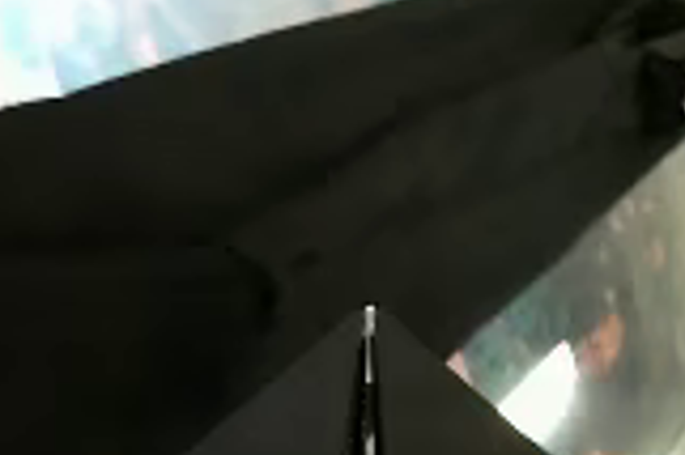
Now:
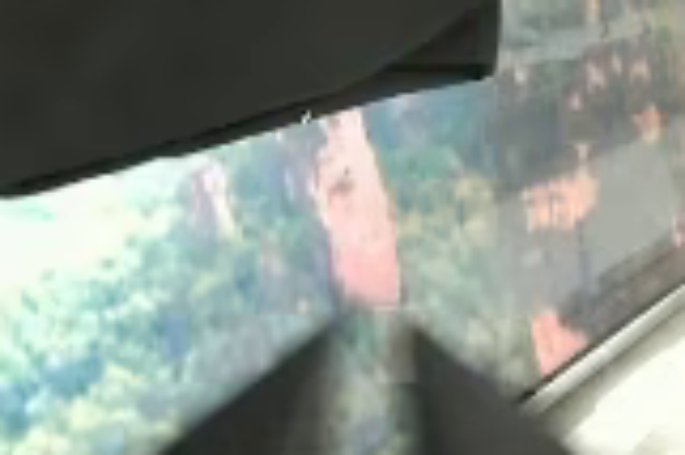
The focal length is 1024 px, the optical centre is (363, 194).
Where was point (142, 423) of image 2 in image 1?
out of view
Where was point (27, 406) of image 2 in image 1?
out of view
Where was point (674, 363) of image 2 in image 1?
out of view
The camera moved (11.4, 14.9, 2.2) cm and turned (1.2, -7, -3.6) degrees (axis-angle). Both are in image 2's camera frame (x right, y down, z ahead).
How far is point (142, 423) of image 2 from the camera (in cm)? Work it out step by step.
In image 1: out of view, so can't triangulate
Depth: about 41.6 cm
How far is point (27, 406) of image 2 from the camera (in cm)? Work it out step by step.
In image 1: out of view, so can't triangulate
Depth: about 38.2 cm
